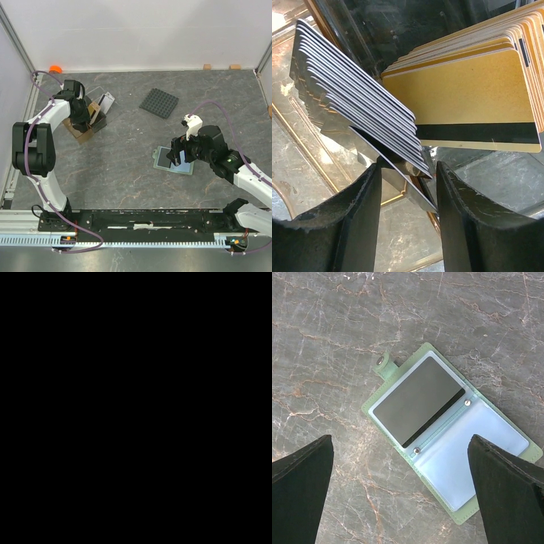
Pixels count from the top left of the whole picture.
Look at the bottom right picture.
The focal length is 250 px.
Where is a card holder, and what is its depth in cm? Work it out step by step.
Position in the image: (451, 430)
Endpoints: (402, 456), (479, 391)
Span in the image = √((479 - 402)² + (456 - 391)²) = 101 px
Real span ≈ 10.3 cm
Distance = focal length × real span / span in the image = 250 × 10.3 / 101 = 25.5 cm
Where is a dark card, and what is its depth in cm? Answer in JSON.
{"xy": [419, 401], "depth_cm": 26.0}
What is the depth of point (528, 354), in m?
0.24
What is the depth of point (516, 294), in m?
0.25
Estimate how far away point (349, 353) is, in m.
0.29
